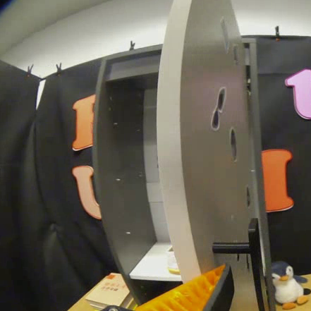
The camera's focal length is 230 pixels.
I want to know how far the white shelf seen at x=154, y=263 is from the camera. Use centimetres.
62.4
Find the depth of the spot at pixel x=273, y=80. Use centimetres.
91.5
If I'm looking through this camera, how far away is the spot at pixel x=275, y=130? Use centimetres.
89.6
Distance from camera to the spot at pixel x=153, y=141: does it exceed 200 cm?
no
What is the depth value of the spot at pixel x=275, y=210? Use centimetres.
85.3
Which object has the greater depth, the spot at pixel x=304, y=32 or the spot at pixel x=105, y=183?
spot at pixel x=304, y=32
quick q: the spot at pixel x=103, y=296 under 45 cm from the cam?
no
